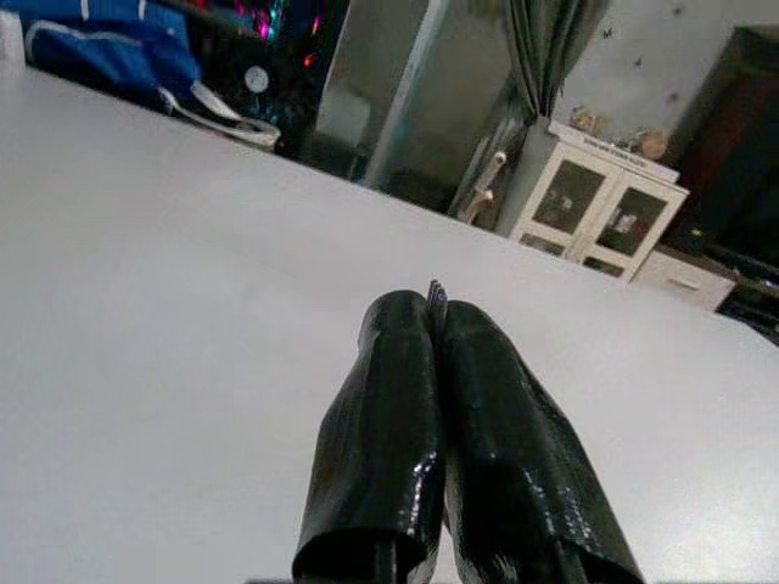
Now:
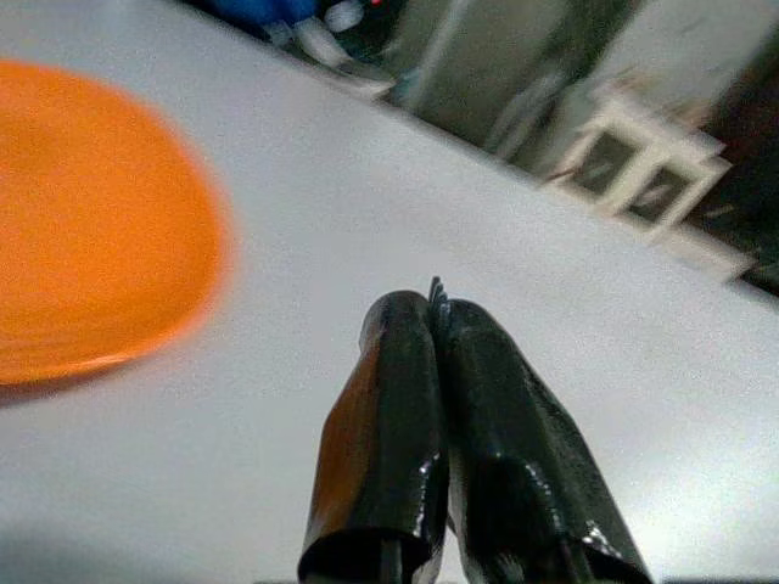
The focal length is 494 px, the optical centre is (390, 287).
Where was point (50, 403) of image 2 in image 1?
out of view
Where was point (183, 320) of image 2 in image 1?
out of view
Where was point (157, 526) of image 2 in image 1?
out of view
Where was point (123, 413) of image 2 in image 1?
out of view
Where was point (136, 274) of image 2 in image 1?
out of view
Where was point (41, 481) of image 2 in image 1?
out of view
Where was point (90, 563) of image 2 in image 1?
out of view
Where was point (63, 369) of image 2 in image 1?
out of view
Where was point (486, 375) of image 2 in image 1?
on the gripper
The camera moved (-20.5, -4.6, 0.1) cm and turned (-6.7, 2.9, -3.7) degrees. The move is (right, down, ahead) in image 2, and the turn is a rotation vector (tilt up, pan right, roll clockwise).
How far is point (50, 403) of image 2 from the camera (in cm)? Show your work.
Same point in image 1: out of view, so can't triangulate
Estimated depth ~ 13.7 cm
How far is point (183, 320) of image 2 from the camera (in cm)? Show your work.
Same point in image 1: out of view, so can't triangulate
Estimated depth ~ 17.2 cm
